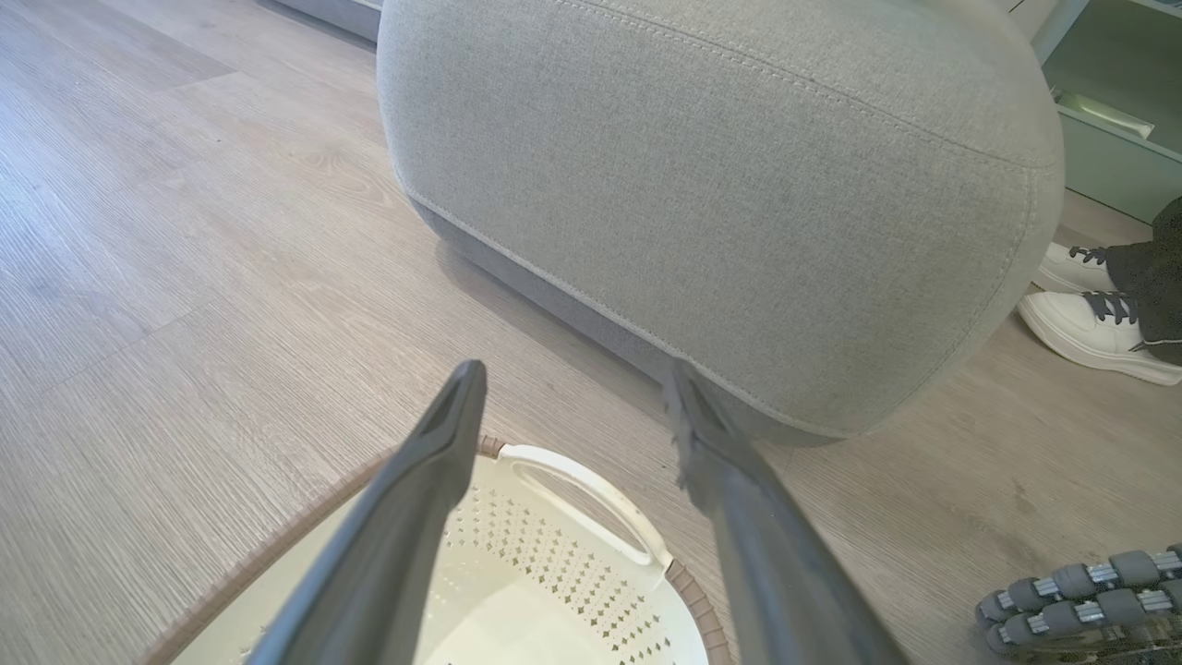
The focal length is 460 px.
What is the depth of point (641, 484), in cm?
42.8
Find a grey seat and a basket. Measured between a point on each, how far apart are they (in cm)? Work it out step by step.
Grey seat: pixel (753, 176), depth ≈ 27.3 cm
Basket: pixel (548, 594), depth ≈ 33.8 cm
Offset across the image ≈ 32.0 cm
Depth offset = 33.8 - 27.3 = 6.5 cm
Straight-line distance = √(offset across the image² + depth offset²) = √(32.0² + 6.5²) = 32.7 cm
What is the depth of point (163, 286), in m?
0.512
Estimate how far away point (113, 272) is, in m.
0.515
